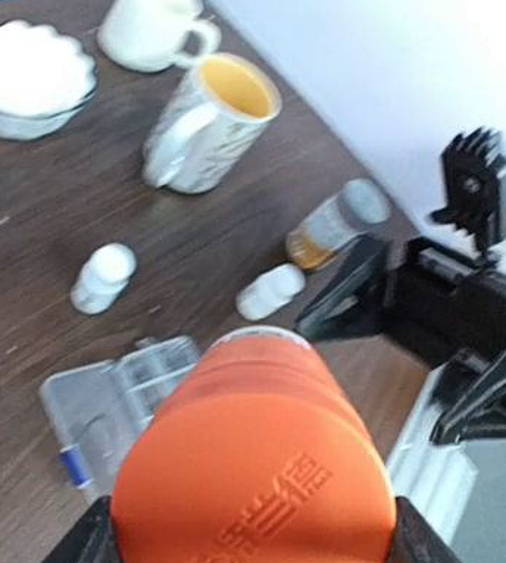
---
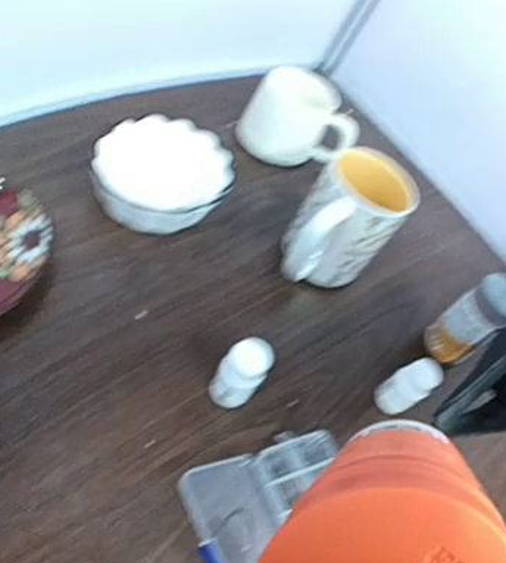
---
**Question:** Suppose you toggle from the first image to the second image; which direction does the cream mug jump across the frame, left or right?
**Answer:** right

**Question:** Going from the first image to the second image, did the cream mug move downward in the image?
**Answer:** yes

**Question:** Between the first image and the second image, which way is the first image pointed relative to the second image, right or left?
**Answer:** right

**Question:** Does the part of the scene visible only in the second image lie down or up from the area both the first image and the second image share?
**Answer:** up

